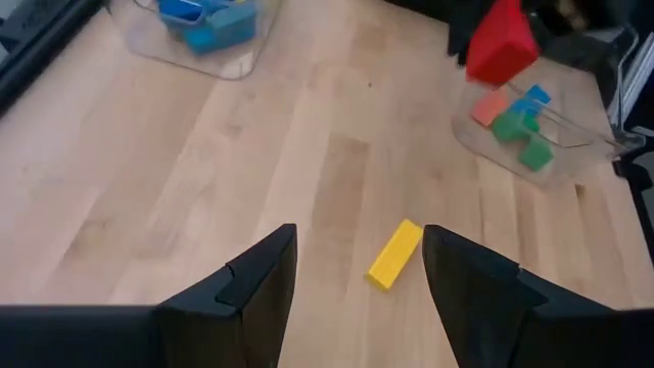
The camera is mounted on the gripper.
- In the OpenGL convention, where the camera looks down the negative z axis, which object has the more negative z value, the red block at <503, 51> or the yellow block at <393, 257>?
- The yellow block.
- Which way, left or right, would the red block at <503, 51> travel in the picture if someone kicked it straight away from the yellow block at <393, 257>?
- Right.
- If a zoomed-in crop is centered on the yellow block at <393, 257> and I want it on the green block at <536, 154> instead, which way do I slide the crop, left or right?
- Right.
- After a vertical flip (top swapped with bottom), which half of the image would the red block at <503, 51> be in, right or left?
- Right.
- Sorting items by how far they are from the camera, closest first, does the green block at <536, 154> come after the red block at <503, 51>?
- Yes.
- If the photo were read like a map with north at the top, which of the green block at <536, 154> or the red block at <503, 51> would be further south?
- The green block.
